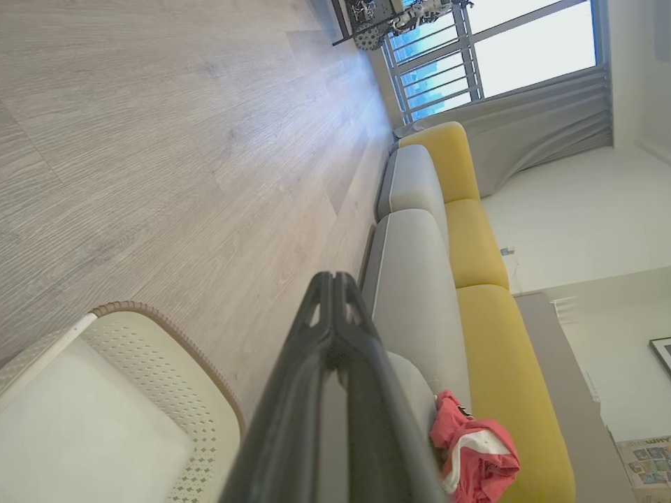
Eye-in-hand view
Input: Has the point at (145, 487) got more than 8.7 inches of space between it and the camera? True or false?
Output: true
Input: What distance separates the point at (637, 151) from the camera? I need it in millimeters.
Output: 3127 millimeters
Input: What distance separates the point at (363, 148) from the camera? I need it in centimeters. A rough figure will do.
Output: 222 centimeters
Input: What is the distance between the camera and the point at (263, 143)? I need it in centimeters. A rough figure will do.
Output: 103 centimeters
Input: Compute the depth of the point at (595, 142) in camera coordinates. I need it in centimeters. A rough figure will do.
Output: 335 centimeters
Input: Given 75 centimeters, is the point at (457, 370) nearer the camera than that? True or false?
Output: false
